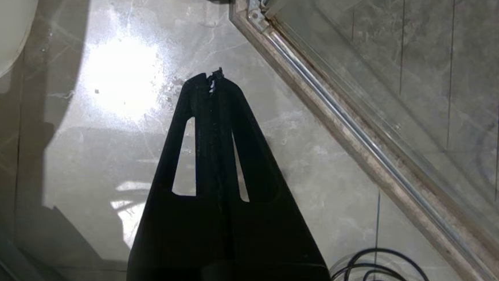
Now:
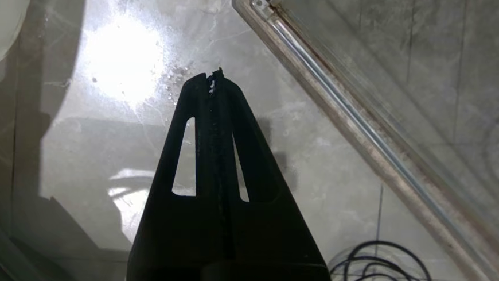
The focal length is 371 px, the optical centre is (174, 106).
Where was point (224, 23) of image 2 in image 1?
[222, 36]
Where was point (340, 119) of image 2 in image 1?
[336, 127]
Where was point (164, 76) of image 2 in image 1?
[165, 87]
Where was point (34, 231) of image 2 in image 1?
[36, 241]
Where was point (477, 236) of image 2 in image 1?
[474, 242]
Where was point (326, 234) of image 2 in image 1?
[326, 241]
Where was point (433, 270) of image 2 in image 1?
[433, 278]
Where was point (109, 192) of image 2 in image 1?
[111, 203]
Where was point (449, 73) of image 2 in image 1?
[441, 82]
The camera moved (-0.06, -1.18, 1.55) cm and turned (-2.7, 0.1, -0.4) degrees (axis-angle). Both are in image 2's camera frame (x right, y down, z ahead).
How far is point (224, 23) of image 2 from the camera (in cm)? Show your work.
In image 1: (222, 36)
Lens distortion: small
Corrected for the turn = (222, 36) rotated by (2.7, -0.1, 0.4) degrees = (222, 18)
Parallax in y = 18 − 23 = -5 px, too small to triangulate
Depth by eye ≈ 55.3 cm
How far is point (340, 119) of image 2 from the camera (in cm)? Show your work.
In image 1: (336, 127)
Lens distortion: small
Corrected for the turn = (336, 127) rotated by (2.7, -0.1, 0.4) degrees = (335, 111)
Parallax in y = 111 − 119 = -8 px, too small to triangulate
Depth by eye ≈ 52.5 cm
